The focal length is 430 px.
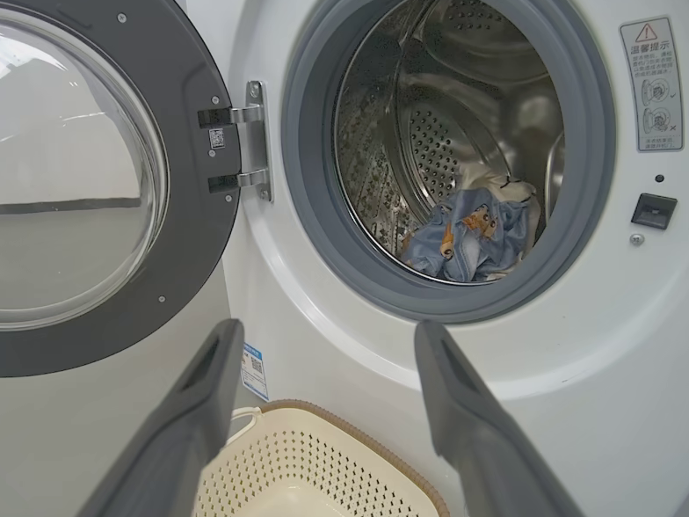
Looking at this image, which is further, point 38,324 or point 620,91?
point 38,324

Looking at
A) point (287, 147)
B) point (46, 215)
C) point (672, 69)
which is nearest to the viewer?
point (672, 69)

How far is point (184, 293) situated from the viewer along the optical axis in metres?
0.497

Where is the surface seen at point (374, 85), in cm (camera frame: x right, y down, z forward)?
(4.3, -25.6, 64.0)

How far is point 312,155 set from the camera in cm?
48.1

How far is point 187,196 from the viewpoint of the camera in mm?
447

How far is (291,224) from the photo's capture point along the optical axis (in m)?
0.511

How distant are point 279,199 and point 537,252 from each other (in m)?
0.288

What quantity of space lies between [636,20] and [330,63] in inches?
10.19

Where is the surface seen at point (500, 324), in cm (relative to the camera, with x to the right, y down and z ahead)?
(13.6, 5.8, 38.9)

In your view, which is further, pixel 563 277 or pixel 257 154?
pixel 257 154

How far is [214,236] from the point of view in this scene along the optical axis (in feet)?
1.602

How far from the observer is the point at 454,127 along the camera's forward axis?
2.166 feet

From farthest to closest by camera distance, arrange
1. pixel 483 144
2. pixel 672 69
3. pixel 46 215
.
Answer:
1. pixel 483 144
2. pixel 46 215
3. pixel 672 69

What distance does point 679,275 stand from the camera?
0.928 ft

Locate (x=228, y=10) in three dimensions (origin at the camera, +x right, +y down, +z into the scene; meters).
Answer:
(-0.116, -0.248, 0.420)

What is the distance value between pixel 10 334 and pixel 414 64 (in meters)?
0.612

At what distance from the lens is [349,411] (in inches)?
21.66

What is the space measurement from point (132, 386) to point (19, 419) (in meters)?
0.180

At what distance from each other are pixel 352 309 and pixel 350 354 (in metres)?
0.053

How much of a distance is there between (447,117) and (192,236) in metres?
0.421

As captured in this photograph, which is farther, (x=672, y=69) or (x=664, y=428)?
(x=664, y=428)

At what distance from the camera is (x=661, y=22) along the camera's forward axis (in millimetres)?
247
